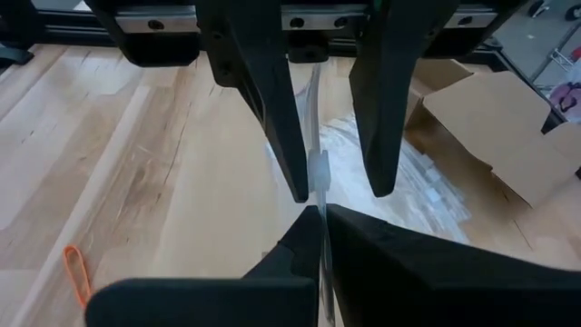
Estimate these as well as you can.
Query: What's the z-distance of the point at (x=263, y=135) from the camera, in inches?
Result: Around 13.7 inches
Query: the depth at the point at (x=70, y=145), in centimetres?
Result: Around 31.9 centimetres
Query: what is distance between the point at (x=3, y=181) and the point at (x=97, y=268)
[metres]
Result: Around 0.148 metres
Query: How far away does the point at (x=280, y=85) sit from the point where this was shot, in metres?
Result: Around 0.107 metres
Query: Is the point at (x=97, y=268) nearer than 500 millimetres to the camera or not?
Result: Yep
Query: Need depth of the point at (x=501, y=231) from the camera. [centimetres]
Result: Around 28.6 centimetres
